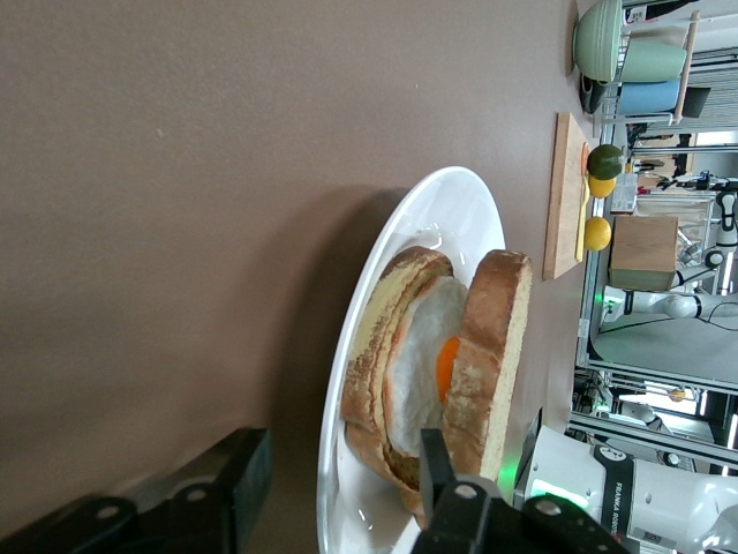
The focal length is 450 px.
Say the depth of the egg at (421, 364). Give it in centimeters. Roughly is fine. around 20 centimetres
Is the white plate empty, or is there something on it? The white plate has a sandwich on it.
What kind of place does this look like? A robotics lab with a tabletop
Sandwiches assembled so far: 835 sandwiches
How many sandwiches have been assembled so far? So far, 835 sandwiches have been assembled.
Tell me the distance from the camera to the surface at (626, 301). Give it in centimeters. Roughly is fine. around 232 centimetres
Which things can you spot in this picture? Sandwich, white plate, cutting board, fruit, bowls, dish rack, robot arms
